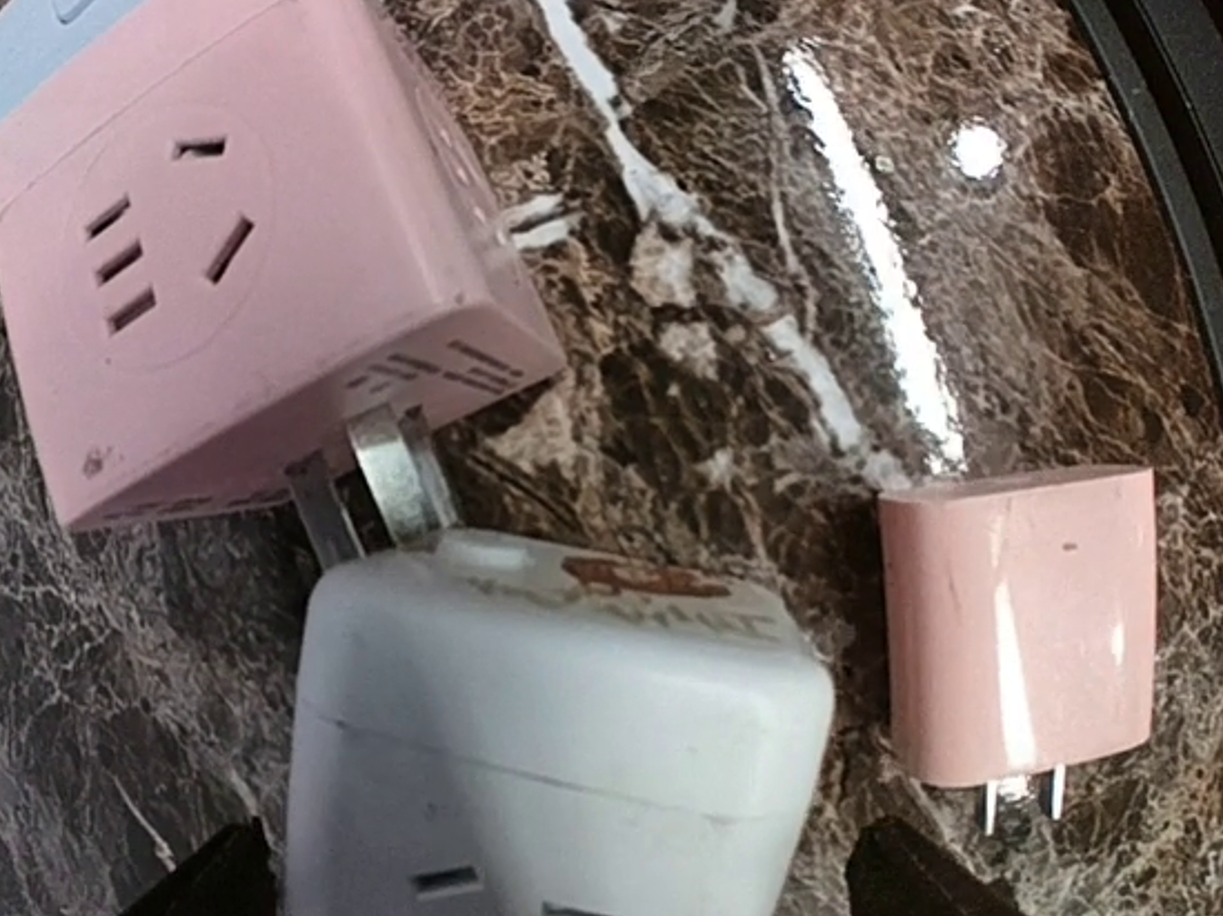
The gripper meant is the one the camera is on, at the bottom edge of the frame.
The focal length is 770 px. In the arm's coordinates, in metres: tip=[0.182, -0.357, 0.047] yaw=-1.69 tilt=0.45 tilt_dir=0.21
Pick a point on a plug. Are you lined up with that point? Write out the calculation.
Plug: at (1021, 579)
Going straight down, the gripper lands at: (573, 874)
Offset right in the image ≈ 0.061 m
Offset up in the image ≈ 0.039 m
Image right, in the arm's axes = (cos(yaw), sin(yaw)) = (cos(-1.69), sin(-1.69)) = (-0.119, -0.993)
Image up, in the arm's axes = (-sin(yaw), cos(yaw)) = (0.993, -0.119)
Move = offset right * image right + offset up * image up = 0.061 * (-0.119, -0.993) + 0.039 * (0.993, -0.119) = (0.031, -0.065) m
Goal = tip + move = (0.182, -0.357) + (0.031, -0.065) = (0.213, -0.422) m
Length of the move = sqrt(0.031^2 + (-0.065)^2) = 0.072 m
Lined up (within 0.02 m)? 0.072 >= 0.02, so no
